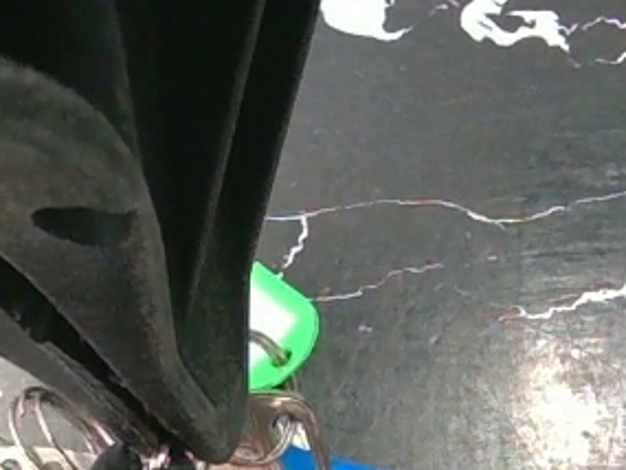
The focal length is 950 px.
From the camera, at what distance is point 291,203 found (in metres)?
0.20

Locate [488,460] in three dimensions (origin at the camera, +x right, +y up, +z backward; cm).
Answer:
(3.2, -4.1, -17.7)

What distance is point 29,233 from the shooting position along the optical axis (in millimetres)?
77

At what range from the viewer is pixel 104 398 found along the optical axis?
4.59 inches

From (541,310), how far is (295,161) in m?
0.06

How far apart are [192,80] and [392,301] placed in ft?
0.32

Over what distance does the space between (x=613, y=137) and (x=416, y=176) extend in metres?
0.04

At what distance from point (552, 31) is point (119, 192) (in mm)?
169

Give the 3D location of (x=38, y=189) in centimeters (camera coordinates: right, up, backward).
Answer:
(-2.0, 0.3, -6.6)

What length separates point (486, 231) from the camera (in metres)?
0.20

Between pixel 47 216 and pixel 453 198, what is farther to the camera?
pixel 453 198

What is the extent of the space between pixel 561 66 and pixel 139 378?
139mm

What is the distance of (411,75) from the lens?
8.62 inches

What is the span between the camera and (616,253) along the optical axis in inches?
7.72

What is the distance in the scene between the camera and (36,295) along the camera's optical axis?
98 millimetres

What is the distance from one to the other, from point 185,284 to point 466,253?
0.10 metres

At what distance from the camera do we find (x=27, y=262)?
8.3 cm

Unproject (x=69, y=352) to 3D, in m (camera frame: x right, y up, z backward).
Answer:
(-0.028, -0.013, -0.105)

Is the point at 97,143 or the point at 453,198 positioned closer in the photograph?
the point at 97,143

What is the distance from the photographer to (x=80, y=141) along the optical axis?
0.200 feet
